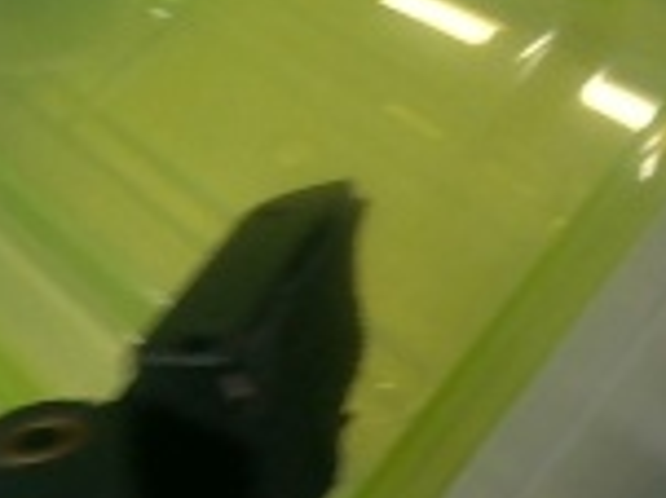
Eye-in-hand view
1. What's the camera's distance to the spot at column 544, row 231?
The estimated depth of the spot at column 544, row 231 from the camera is 13.8 cm.
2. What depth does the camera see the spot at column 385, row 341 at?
From the lens, the spot at column 385, row 341 is about 13.6 cm away.
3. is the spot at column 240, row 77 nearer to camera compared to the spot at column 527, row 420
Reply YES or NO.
NO
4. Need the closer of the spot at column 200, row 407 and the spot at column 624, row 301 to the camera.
Comparing the spot at column 200, row 407 and the spot at column 624, row 301, the smaller distance from the camera belongs to the spot at column 200, row 407.
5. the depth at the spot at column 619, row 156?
The photo places the spot at column 619, row 156 at a depth of 14.2 cm.
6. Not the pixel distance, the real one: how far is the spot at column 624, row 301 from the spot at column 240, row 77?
Taking depth into account, the spot at column 624, row 301 and the spot at column 240, row 77 are 8.0 cm apart.
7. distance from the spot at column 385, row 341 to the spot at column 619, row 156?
A straight line from the spot at column 385, row 341 to the spot at column 619, row 156 would be 4.5 cm long.
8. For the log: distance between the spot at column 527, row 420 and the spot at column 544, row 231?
Straight-line distance, the spot at column 527, row 420 to the spot at column 544, row 231: 2.8 cm.
